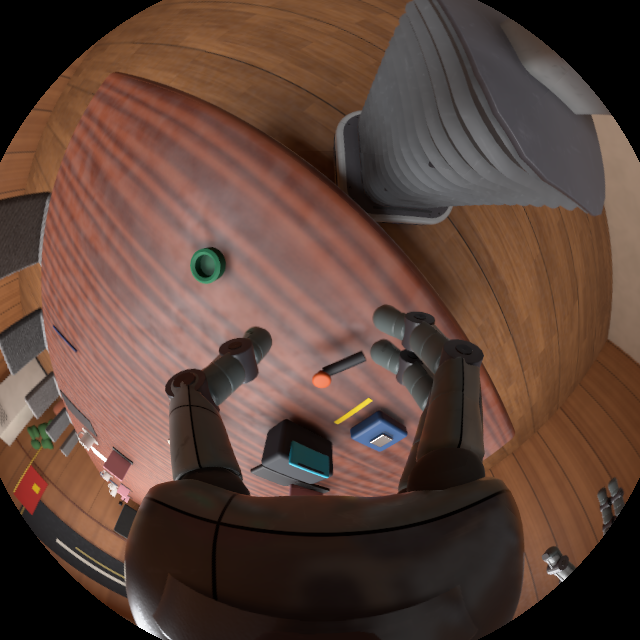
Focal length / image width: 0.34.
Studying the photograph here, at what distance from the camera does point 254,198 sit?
0.23 m

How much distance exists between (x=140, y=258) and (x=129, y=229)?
2.29 inches

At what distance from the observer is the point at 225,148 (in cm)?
20.0

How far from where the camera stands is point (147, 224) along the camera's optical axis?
0.23m

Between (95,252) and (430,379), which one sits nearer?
(430,379)

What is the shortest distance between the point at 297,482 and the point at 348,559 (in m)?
0.66

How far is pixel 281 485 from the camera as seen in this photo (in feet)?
1.76

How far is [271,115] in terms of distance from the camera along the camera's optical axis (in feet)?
2.30

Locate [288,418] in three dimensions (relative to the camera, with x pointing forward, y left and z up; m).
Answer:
(0.386, 0.061, -0.192)

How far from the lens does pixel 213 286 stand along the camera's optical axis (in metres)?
0.28

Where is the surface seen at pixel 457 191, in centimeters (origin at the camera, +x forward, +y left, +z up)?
(30.5, -26.7, 25.0)

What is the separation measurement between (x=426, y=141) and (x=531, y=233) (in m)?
1.49

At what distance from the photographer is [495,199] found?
274mm

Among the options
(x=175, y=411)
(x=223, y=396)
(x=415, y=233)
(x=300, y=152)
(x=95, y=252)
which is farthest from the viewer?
(x=415, y=233)

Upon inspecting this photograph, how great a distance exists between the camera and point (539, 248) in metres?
0.91

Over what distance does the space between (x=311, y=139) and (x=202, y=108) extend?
32.64 inches

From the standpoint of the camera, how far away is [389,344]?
123 mm

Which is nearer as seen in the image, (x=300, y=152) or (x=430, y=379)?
(x=430, y=379)

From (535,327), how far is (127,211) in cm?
235.6

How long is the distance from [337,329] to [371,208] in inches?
23.28

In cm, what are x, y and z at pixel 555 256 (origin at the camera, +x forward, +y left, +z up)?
(91.0, -188.2, 50.7)

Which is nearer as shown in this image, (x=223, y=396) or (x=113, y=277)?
(x=223, y=396)

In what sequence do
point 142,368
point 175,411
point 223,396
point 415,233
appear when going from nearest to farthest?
point 175,411 → point 223,396 → point 142,368 → point 415,233
